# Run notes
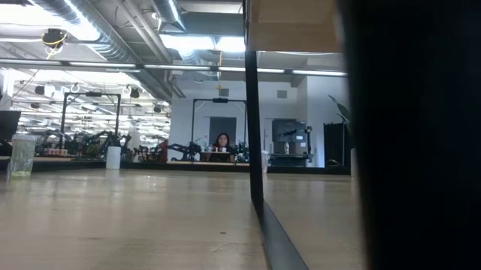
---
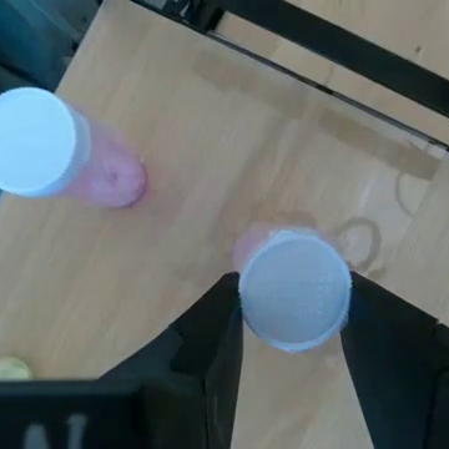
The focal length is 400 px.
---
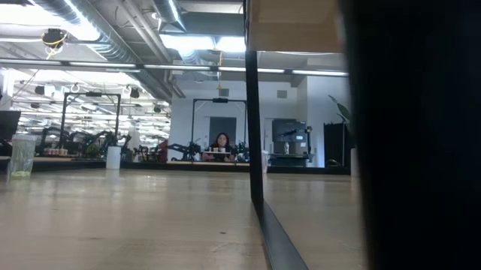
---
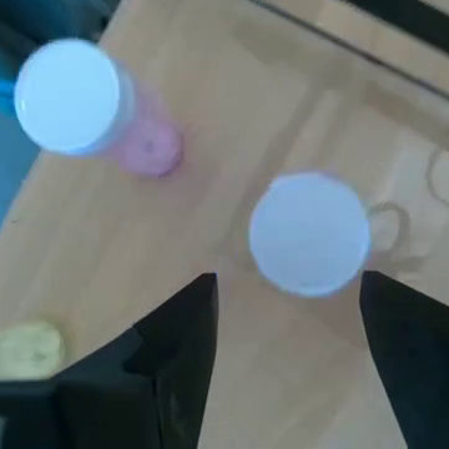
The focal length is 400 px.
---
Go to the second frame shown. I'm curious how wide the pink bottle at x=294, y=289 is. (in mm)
Approx. 25 mm.
